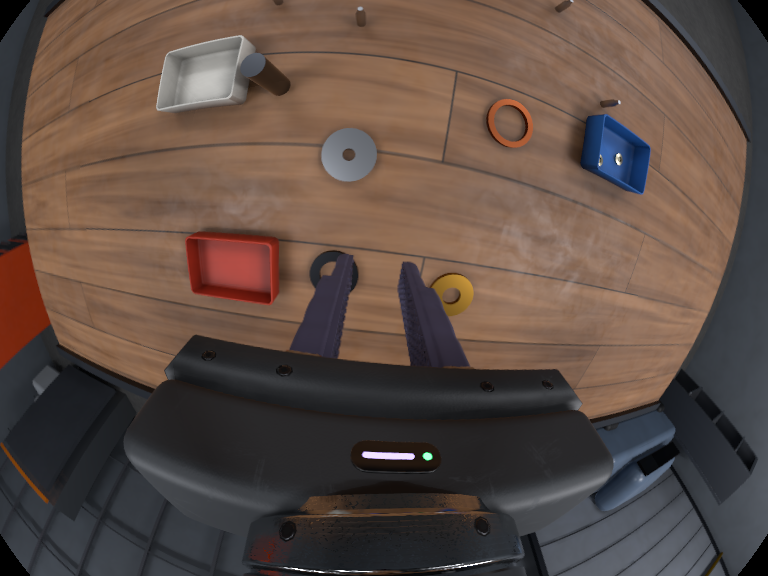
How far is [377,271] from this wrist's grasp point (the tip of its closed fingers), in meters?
0.172

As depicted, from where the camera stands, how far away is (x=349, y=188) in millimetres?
330

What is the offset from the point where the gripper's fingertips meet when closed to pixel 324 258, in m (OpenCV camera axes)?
(-0.074, -0.028, 0.152)

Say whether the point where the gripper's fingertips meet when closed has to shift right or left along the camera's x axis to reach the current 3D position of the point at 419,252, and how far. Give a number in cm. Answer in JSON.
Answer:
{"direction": "right", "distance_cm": 5.4}

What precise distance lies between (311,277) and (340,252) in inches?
2.15

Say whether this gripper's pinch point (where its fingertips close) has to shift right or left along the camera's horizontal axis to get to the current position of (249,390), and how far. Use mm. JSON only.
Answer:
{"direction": "left", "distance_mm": 28}

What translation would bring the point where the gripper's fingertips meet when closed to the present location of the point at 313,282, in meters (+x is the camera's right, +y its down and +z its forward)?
(-0.092, 0.004, 0.166)

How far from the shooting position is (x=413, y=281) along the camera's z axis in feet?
0.560

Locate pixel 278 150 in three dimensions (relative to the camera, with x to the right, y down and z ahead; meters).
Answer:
(-0.135, -0.176, 0.304)

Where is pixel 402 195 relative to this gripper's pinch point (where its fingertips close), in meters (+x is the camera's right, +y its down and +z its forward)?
(0.029, -0.106, 0.128)

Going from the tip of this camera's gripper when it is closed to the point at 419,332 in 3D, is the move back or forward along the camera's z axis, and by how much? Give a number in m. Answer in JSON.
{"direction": "back", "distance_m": 0.084}

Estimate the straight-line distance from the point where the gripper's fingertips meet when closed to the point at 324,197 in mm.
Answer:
178

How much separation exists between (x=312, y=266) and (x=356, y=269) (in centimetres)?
6.0

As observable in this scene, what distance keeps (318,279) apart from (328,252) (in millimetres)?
42

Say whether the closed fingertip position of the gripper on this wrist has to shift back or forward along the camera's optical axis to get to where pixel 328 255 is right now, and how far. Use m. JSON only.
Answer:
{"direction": "forward", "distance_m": 0.151}

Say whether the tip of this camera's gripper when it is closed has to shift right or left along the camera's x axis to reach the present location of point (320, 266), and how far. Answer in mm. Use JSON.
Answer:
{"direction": "left", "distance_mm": 80}

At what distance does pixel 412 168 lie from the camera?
32.2cm

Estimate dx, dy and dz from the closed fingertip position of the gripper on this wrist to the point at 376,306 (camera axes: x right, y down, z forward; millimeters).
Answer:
(-5, 39, 194)

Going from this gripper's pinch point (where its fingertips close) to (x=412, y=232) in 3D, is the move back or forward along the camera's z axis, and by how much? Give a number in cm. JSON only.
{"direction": "forward", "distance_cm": 15.0}

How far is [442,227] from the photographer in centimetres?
35.6
